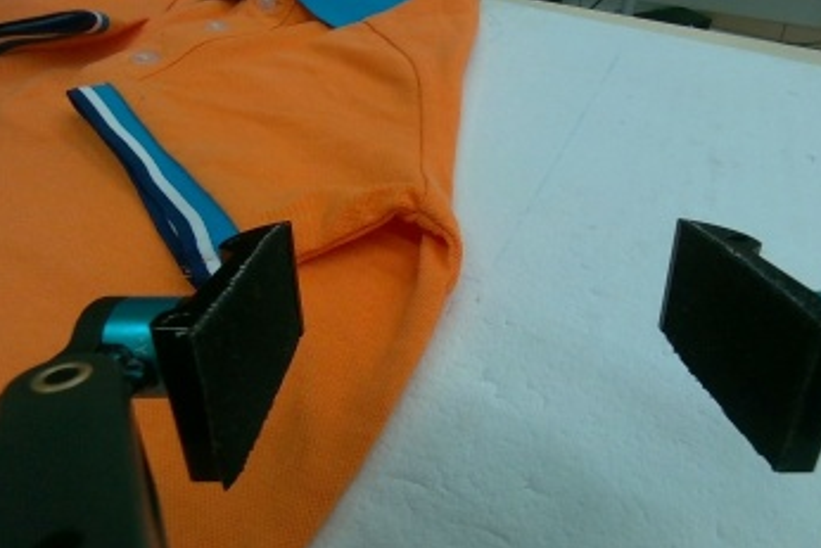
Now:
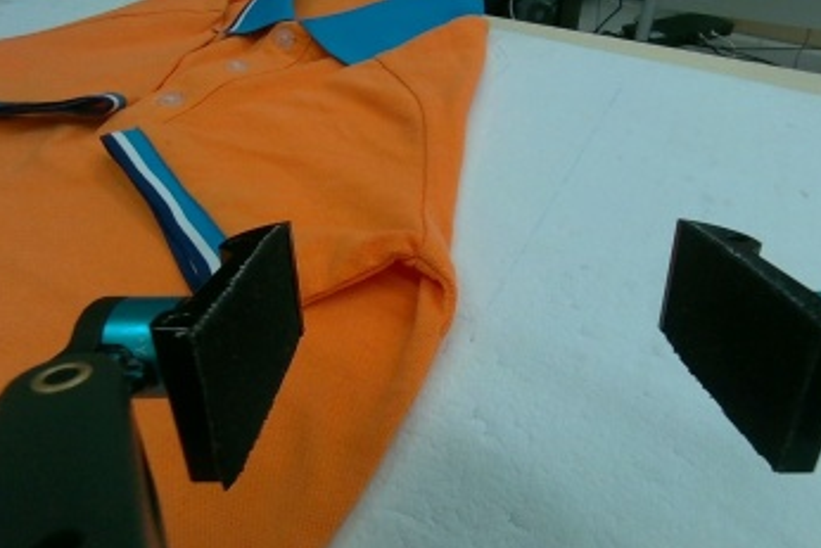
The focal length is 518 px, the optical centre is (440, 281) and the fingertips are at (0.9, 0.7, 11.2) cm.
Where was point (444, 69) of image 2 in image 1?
[437, 33]
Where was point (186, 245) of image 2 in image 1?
[163, 204]
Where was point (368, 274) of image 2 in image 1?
[366, 230]
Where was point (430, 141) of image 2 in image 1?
[426, 102]
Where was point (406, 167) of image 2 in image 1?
[402, 126]
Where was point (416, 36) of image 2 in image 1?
[406, 1]
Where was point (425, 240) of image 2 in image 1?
[427, 195]
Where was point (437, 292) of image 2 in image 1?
[441, 249]
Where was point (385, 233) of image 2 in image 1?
[383, 188]
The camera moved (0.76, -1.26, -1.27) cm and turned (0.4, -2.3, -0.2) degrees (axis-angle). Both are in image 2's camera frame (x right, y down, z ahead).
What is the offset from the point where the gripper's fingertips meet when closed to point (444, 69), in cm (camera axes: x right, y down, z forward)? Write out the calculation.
In image 1: (437, 33)
Lens distortion: small
Without the rotation = (437, 33) rotated by (-0.4, 2.3, 0.2) degrees = (459, 37)
Parallax in y = 37 - 69 = -32 px
Pixels from centre = 37 - 281 = -244 px
Depth = (focal length × move down - pixels from centre × move ahead) / parallax = (518 × (-1.26) - (-244) × (-1.27)) / (-32) = (-652.68 - 309.88) / (-32) = -962.56 / (-32) = 30.1 cm
Right of the camera = (x - centre x) × depth / focal length = (444 - 440) × 30.1 / 518 = 0.2 cm
Down from the camera = (y - centre y) × depth / focal length = (69 - 281) × 30.1 / 518 = -12.3 cm
From the fingertips = (right, down, depth) - fingertips = (0.2, -12.3, 30.1) - (0.9, 0.7, 11.2) = (-0.7, -13.0, 18.9) cm
Between the fingers? no
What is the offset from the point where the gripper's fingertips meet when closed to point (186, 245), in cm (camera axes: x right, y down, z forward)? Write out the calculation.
In image 1: (163, 204)
Lens distortion: small
Without the rotation = (163, 204) rotated by (-0.4, 2.3, 0.2) degrees = (190, 208)
Parallax in y = 208 - 245 = -37 px
Pixels from centre = 208 - 281 = -73 px
Depth = (focal length × move down - pixels from centre × move ahead) / parallax = (518 × (-1.26) - (-73) × (-1.27)) / (-37) = (-652.68 - 92.71) / (-37) = -745.39 / (-37) = 20.1 cm
Right of the camera = (x - centre x) × depth / focal length = (186 - 440) × 20.1 / 518 = -9.9 cm
Down from the camera = (y - centre y) × depth / focal length = (245 - 281) × 20.1 / 518 = -1.4 cm
From the fingertips = (right, down, depth) - fingertips = (-9.9, -1.4, 20.1) - (0.9, 0.7, 11.2) = (-10.8, -2.1, 8.9) cm
Between the fingers? no
